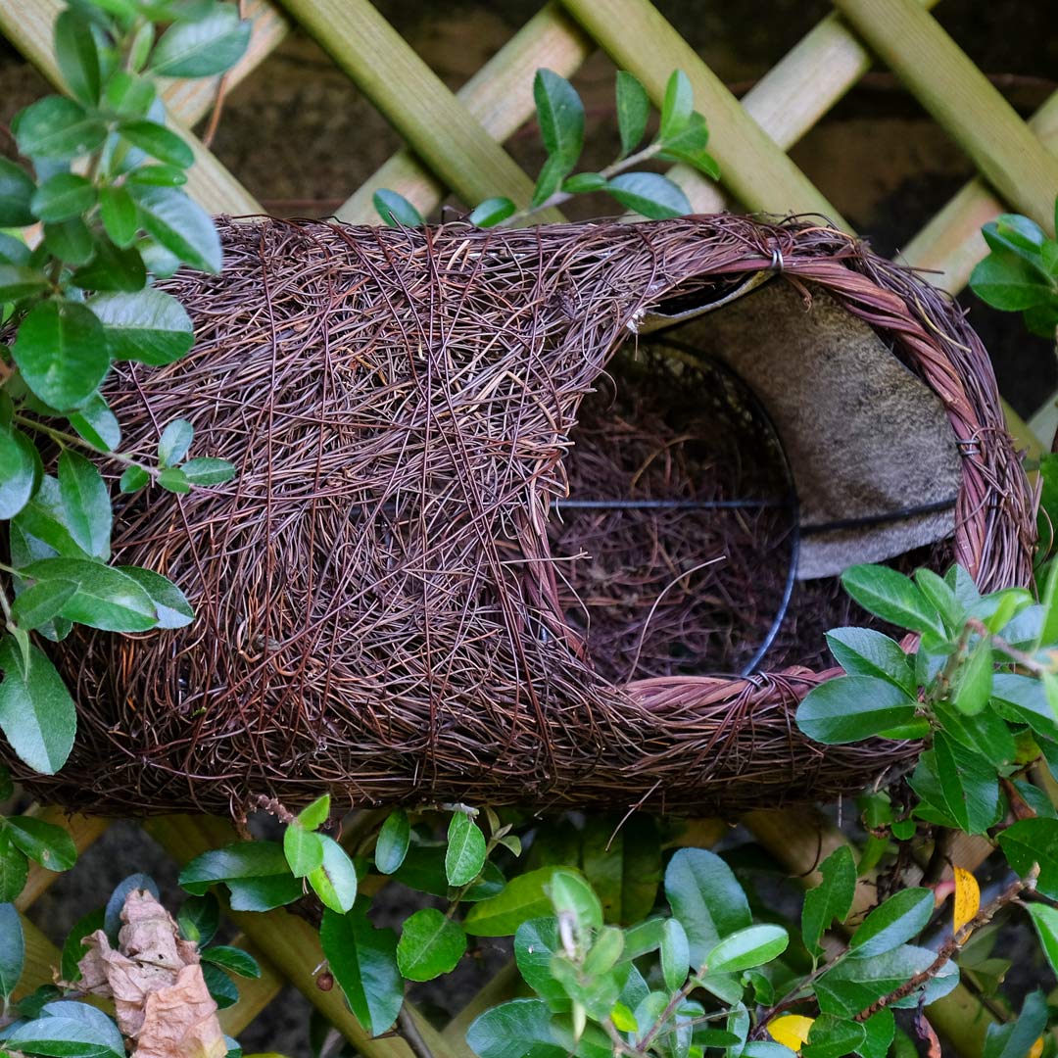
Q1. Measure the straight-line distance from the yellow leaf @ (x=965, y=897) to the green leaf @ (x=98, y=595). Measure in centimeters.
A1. 29.7 cm

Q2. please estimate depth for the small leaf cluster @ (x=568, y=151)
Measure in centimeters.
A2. 55.6 cm

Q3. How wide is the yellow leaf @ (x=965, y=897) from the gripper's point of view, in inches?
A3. 0.3 in

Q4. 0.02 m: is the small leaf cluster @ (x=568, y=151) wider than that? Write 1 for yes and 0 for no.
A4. 1

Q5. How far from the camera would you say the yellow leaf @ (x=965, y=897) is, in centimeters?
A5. 54.5 cm

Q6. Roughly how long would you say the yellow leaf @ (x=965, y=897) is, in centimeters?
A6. 2.1 cm

